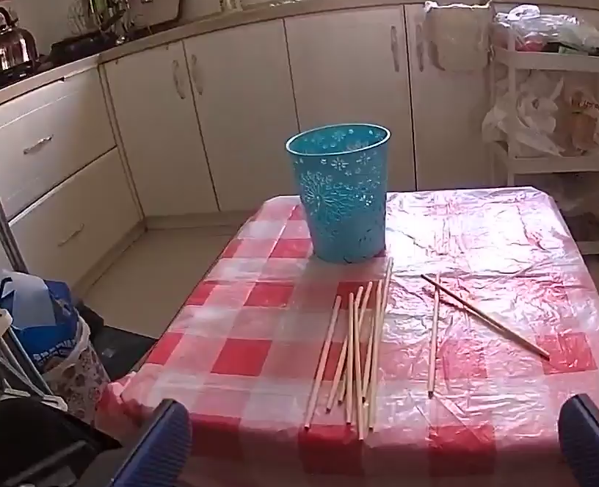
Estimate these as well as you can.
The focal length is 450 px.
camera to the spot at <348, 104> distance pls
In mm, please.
Looks like 1396 millimetres.

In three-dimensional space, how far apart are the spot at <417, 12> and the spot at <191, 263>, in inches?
About 43.7 inches apart.

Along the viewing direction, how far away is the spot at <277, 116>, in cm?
The depth is 148.1 centimetres.

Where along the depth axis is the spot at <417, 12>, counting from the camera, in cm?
It's roughly 118.1 centimetres from the lens.

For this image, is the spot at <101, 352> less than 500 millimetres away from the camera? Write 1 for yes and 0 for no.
0

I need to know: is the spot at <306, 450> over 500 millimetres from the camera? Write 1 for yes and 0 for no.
0

